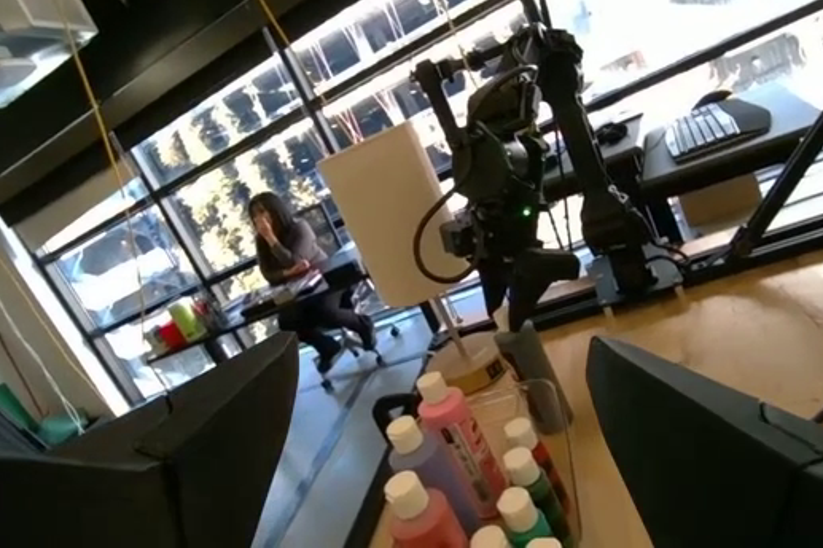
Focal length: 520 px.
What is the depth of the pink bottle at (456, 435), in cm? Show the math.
Actual size ≈ 16.5 cm
Edge pixels: (425, 374), (496, 513)
Size in pixels = √((496 − 425)² + (513 − 374)²) = 156 px
Depth = focal length × actual size / size in pixels = 520 × 16.5 / 156 = 55.0 cm
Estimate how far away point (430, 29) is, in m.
3.254
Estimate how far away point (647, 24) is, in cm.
297.0
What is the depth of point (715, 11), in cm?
285.7
